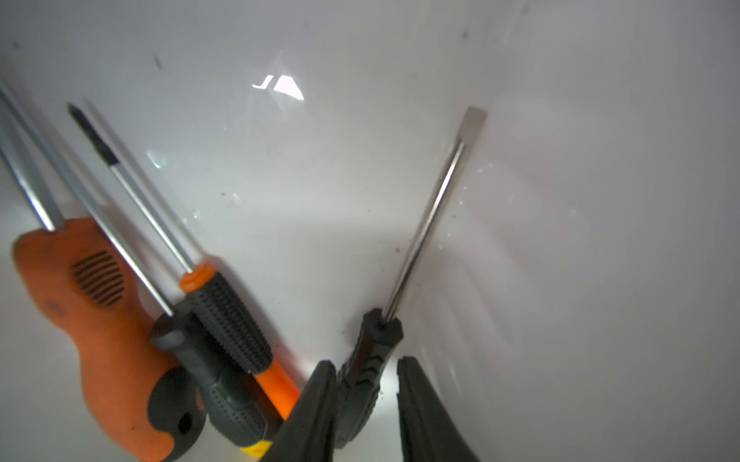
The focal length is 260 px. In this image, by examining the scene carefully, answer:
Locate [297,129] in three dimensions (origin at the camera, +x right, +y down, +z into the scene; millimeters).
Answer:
(-21, -28, 79)

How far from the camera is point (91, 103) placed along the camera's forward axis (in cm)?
7.6

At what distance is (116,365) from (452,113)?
13.9 cm

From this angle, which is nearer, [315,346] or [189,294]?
[189,294]

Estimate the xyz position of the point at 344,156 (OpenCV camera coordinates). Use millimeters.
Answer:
(-7, -21, 81)

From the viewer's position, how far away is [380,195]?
8.5 cm

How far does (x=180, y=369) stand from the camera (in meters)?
0.11

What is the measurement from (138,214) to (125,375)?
5.7 centimetres

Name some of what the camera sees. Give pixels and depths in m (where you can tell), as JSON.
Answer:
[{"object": "orange-handled screwdriver", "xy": [101, 312], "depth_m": 0.086}, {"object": "flat-blade screwdriver", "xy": [378, 332]}]

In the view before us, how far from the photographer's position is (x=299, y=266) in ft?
0.32

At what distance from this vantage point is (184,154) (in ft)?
0.27

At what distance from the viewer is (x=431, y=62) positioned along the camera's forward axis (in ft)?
0.23

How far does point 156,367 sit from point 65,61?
0.10 metres

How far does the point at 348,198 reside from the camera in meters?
0.09

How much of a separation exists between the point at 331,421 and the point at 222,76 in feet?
0.33

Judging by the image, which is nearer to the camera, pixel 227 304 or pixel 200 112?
pixel 200 112

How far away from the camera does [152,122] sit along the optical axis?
0.08 metres
